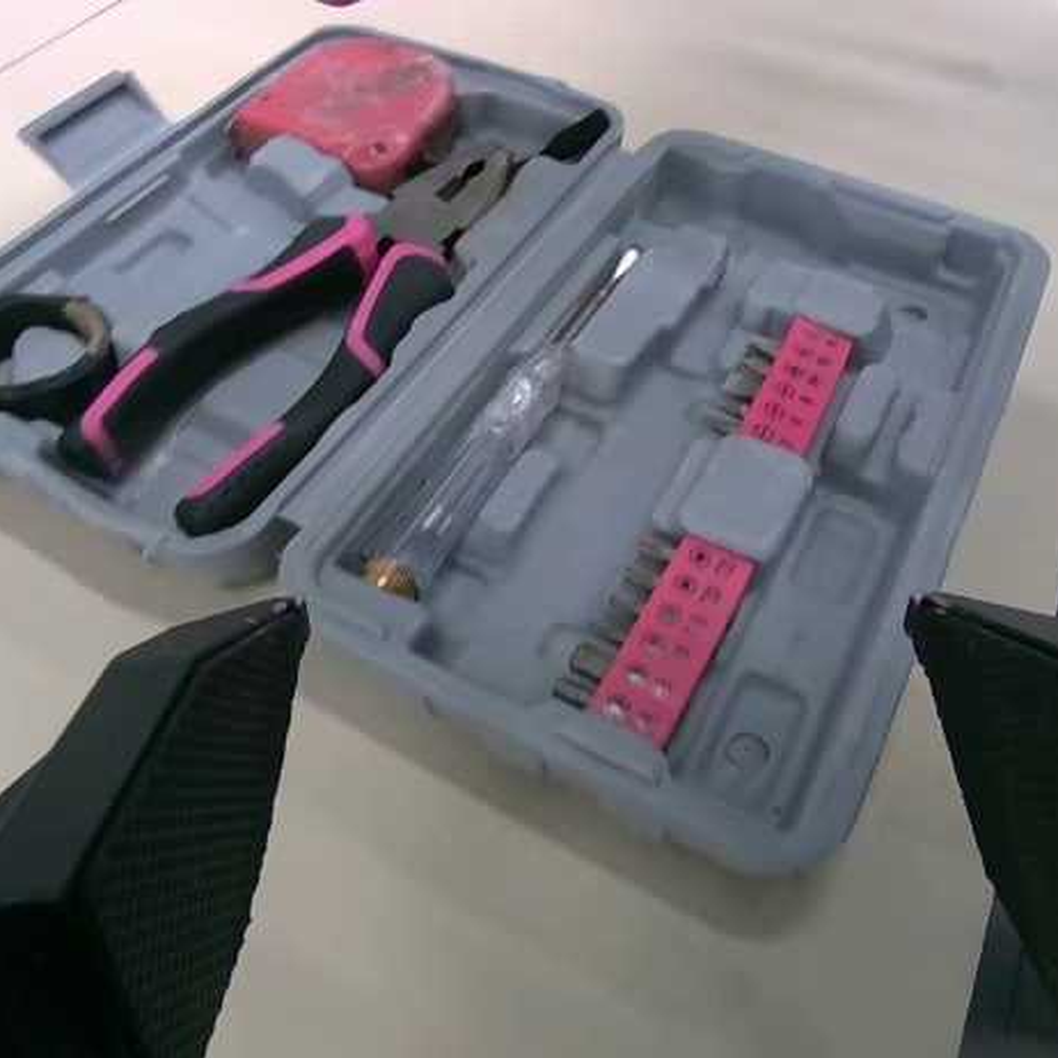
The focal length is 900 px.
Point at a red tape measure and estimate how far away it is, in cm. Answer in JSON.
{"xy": [351, 106], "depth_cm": 27.7}
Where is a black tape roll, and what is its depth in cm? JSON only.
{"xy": [24, 356], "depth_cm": 22.6}
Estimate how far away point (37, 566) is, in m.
0.201
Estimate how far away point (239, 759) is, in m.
0.081
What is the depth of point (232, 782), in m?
0.080
